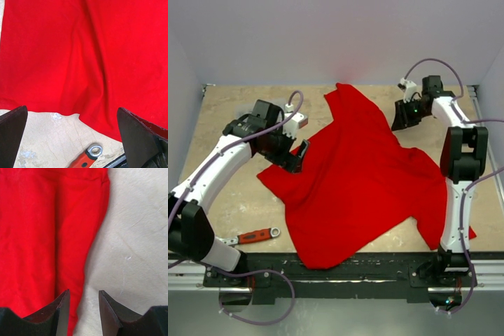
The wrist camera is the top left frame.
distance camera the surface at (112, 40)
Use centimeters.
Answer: around 27.1 centimeters
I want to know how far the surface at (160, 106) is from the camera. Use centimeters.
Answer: around 33.2 centimeters
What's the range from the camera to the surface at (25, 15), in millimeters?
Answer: around 239 millimeters
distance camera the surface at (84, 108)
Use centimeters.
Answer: around 29.8 centimeters
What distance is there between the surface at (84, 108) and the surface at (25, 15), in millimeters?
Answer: around 196 millimeters
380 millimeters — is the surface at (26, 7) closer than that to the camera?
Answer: yes
